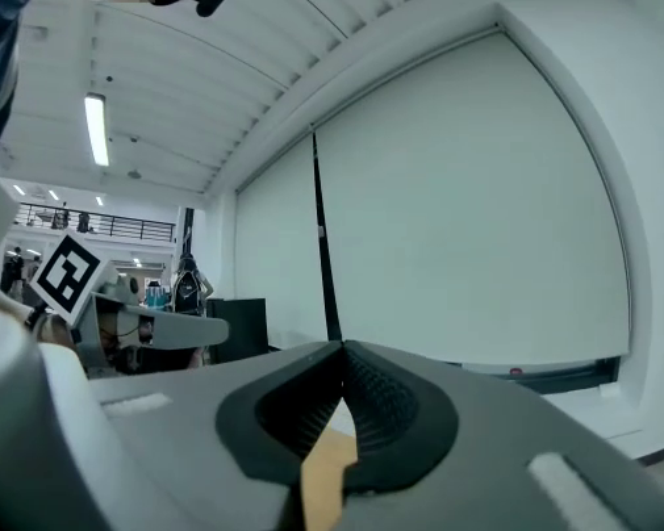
Tell me if point (360, 334) is beyond 2 feet from the camera. yep
How far is point (238, 306) from where the picture was taken? Report lengths in feet. Digits only. 4
Could you work out the distance between point (304, 175) and point (462, 189)? Report lengths in feet. Digits only. 4
I want to know how far point (291, 142) is from the camera. Report lengths in feet. Digits only. 6
What's the camera depth reading for point (304, 175)? Report lengths in feet. Digits only. 6
Point (462, 189) is how far from the camera? Report lengths in feet. Digits only. 3
